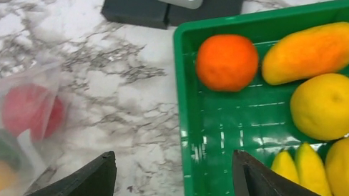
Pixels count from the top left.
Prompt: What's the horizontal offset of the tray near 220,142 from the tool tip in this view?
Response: 5.2 centimeters right

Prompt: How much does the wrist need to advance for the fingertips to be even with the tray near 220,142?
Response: 14.2 centimeters

